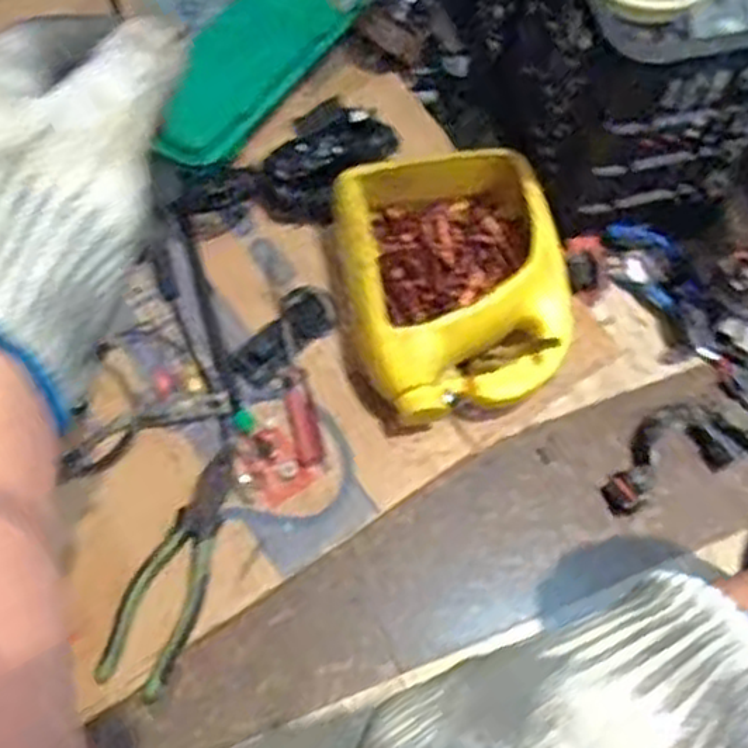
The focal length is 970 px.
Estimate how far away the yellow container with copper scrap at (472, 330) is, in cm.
82.3
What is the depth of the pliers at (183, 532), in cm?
75.6
